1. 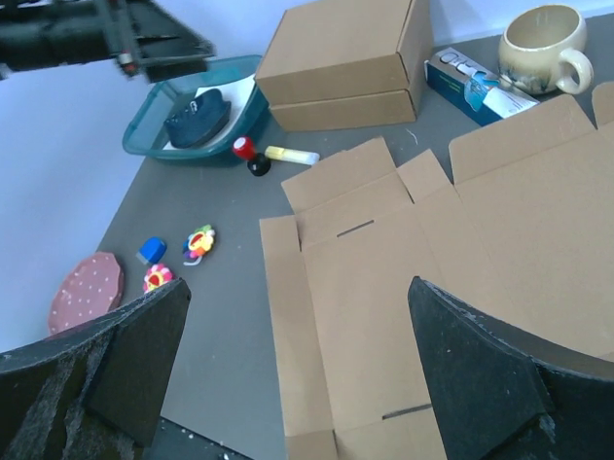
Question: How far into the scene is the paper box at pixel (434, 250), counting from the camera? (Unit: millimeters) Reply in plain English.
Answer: It's about 496 millimetres away.

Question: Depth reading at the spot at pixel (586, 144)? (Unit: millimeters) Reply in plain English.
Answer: The camera is 472 millimetres from the spot at pixel (586, 144).

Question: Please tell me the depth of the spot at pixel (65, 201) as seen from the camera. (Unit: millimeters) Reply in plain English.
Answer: That's 829 millimetres.

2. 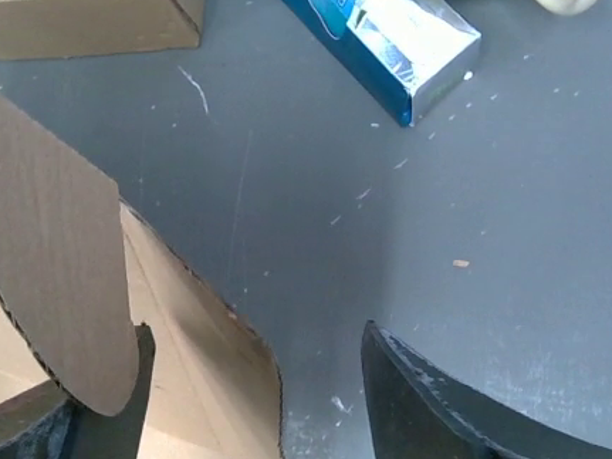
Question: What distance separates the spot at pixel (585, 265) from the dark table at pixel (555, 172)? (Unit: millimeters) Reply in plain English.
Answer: That's roughly 52 millimetres.

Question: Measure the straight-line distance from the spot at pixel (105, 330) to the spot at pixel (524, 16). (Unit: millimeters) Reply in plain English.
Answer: Looks like 312 millimetres.

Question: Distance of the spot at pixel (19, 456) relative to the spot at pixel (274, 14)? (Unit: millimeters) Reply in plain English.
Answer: roughly 340 millimetres

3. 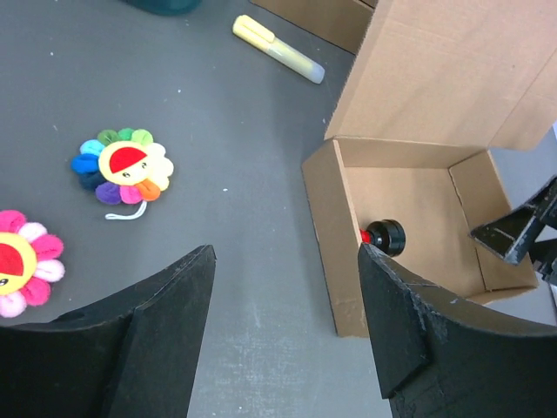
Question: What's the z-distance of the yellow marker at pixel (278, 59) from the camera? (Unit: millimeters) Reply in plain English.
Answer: About 394 millimetres from the camera.

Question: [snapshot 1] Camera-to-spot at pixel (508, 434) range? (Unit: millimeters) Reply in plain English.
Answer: Roughly 78 millimetres.

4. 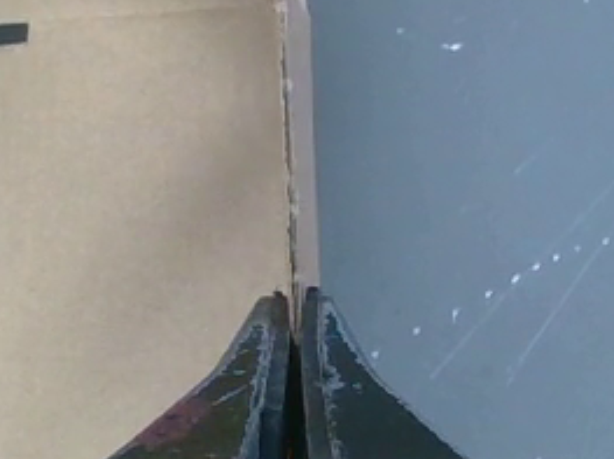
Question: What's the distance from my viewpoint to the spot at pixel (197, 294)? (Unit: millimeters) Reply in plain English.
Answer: It's about 197 millimetres away.

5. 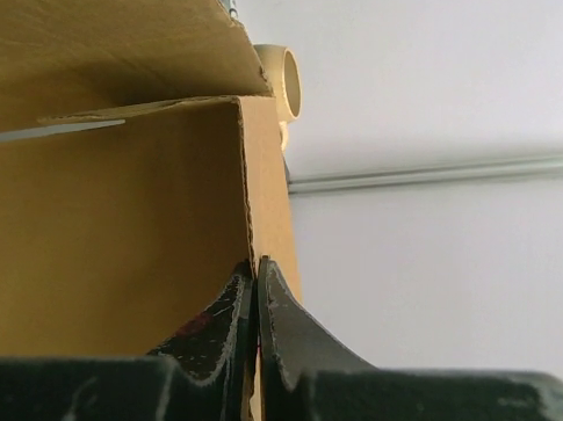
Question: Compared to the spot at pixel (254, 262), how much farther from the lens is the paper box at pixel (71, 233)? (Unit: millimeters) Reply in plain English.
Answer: Around 58 millimetres, I think.

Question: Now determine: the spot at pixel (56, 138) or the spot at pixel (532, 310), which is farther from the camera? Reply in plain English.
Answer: Looks like the spot at pixel (532, 310).

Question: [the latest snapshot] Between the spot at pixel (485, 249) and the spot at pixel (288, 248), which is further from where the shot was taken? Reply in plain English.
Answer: The spot at pixel (485, 249) lies farther out.

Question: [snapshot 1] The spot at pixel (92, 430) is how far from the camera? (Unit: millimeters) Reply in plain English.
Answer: Roughly 82 millimetres from the viewpoint.

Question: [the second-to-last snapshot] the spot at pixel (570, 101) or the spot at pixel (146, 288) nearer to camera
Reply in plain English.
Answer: Going with the spot at pixel (146, 288).

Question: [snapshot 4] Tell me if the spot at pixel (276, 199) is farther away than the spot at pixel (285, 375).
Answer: yes

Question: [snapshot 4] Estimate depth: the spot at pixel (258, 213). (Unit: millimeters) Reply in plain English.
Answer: It's about 195 millimetres away.

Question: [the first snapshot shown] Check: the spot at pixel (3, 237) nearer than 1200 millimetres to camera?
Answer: yes

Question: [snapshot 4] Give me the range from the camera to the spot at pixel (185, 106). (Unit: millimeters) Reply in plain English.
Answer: It's roughly 195 millimetres from the lens.

